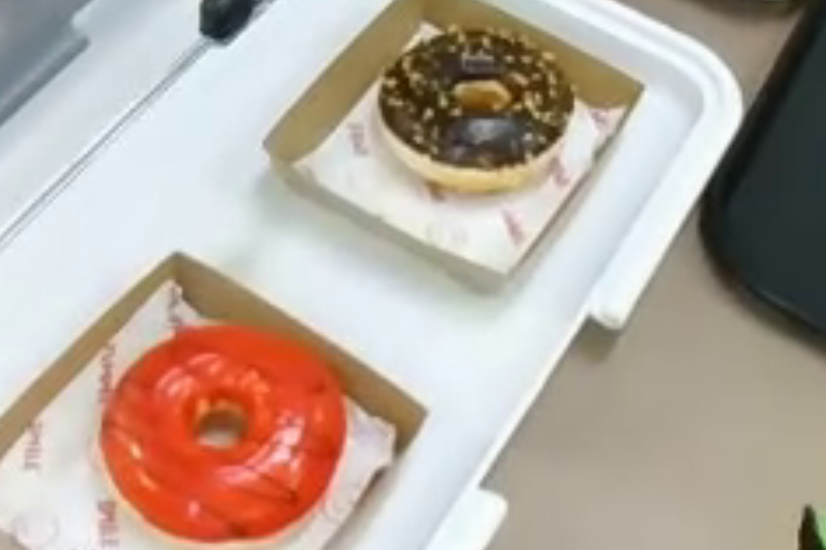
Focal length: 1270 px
Before I pick it up, is the red donut wider than 200 millimeters? Return a boolean.
Answer: false
Estimate the camera's range to the red donut. I need it in millimeters.
Answer: 497
